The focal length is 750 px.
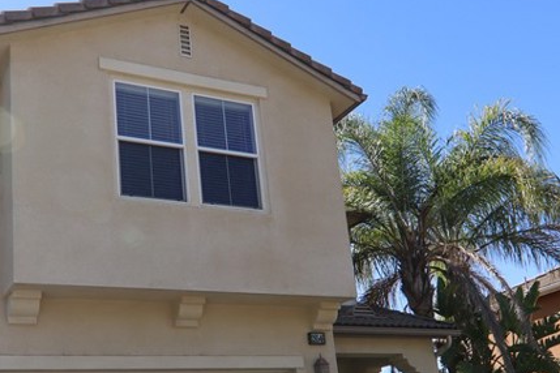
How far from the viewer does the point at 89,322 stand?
9.24m

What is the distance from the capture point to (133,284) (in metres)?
9.04

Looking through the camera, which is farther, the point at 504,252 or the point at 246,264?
the point at 504,252

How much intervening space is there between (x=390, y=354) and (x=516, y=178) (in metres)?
5.22

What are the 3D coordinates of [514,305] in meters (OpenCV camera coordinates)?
(4.55, 2.38, 15.20)

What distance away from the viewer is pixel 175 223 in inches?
380

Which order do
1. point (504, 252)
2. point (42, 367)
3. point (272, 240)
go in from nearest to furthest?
point (42, 367) < point (272, 240) < point (504, 252)

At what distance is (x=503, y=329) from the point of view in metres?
14.6

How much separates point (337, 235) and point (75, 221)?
12.8ft

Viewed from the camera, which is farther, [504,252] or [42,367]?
[504,252]

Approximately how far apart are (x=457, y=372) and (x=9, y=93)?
1035 cm

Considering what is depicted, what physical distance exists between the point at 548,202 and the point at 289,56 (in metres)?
7.81

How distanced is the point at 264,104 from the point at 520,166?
779 cm

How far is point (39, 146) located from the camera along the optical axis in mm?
9045

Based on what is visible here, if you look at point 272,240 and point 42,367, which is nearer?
point 42,367

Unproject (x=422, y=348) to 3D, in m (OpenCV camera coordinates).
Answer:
(2.65, 3.08, 14.29)

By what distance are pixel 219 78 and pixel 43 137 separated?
9.54 ft

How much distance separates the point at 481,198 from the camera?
16.7 m

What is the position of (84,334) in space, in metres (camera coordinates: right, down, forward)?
(-2.48, 1.87, 9.16)

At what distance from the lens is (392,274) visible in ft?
58.4

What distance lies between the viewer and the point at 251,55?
11508mm

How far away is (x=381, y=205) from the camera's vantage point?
1706 centimetres

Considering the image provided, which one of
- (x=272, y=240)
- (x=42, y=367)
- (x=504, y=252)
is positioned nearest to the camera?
(x=42, y=367)
